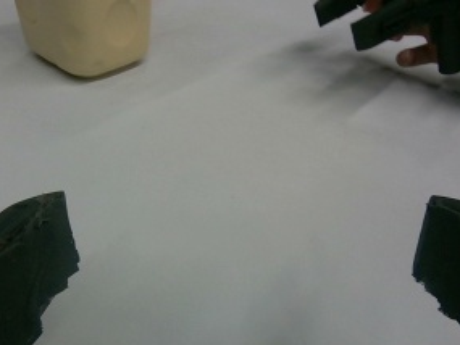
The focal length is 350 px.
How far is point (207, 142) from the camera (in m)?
0.24
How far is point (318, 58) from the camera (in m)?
0.38
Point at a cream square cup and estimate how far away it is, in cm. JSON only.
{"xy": [87, 34], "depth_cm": 24.8}
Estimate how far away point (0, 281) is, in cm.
6.2
